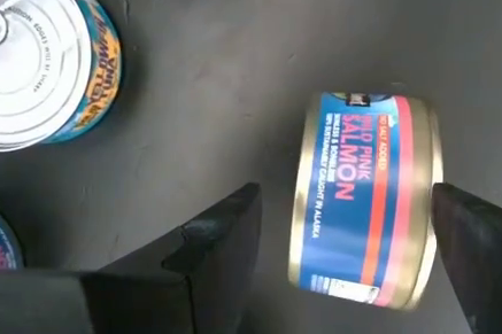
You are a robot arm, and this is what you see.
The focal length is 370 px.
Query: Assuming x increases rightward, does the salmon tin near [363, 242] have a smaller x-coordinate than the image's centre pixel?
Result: no
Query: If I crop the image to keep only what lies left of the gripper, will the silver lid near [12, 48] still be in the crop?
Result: yes
